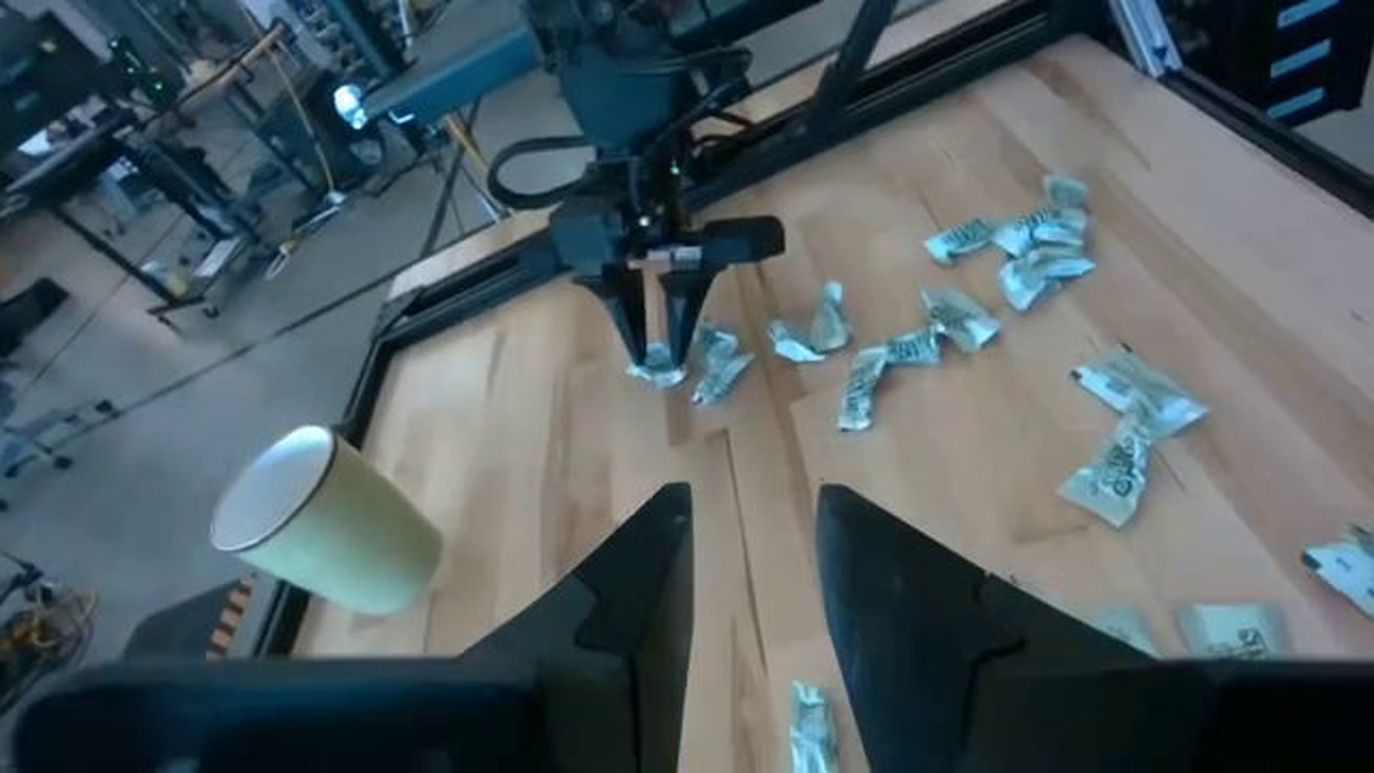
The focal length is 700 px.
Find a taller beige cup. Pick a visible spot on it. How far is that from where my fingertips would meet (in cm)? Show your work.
Where the fingertips would meet: pixel (757, 514), depth ≈ 11.0 cm
Taller beige cup: pixel (316, 518), depth ≈ 42.1 cm
Forward = object depth - fingertip depth = 42.1 - 11.0 = 31.1 cm
Right of the fingertips ≈ -23.9 cm
Down from the fingertips ≈ 5.7 cm
Straight-line distance = sqrt(forward^2 + right^2 + down^2) = sqrt(31.1^2 + (-23.9)^2 + 5.7^2) = 39.6 cm
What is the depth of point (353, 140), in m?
3.670
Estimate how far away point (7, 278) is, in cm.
416.1
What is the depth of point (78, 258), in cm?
427.2
